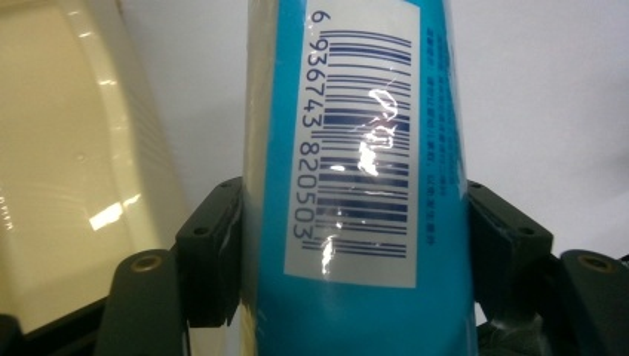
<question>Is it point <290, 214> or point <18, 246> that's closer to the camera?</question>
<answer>Point <290, 214></answer>
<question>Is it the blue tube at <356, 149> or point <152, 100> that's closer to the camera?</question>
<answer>The blue tube at <356, 149></answer>
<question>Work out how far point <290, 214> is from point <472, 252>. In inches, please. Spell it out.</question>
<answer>Two inches</answer>
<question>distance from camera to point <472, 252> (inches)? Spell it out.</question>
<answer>Three inches</answer>
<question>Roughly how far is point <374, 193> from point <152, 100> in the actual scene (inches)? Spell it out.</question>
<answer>Eleven inches</answer>
